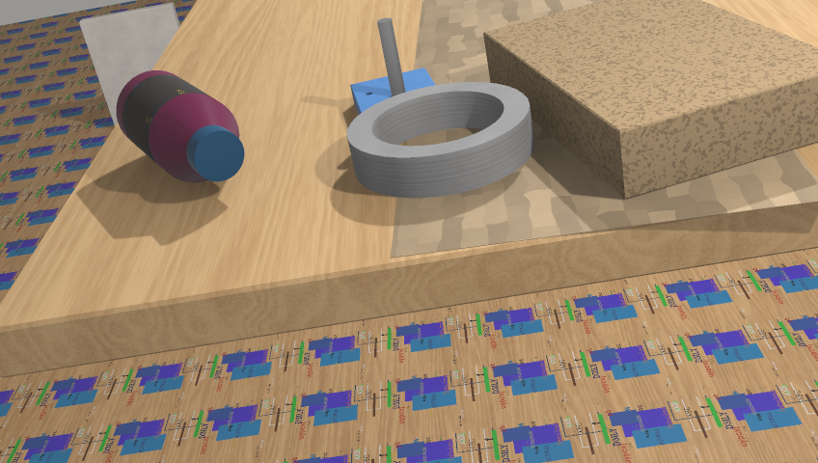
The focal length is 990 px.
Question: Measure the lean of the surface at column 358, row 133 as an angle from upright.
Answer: 90 degrees.

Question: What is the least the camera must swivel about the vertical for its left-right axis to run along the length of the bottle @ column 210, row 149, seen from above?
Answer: 59 degrees.

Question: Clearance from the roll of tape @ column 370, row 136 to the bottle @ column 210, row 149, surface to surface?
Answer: 60 mm.

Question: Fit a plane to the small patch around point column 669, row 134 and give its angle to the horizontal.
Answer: 90 degrees.

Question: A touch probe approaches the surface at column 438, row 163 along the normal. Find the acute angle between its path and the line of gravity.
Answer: 90 degrees.

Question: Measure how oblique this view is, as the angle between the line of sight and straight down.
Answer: 62 degrees.

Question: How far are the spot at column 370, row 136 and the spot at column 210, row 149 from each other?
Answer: 91 mm.

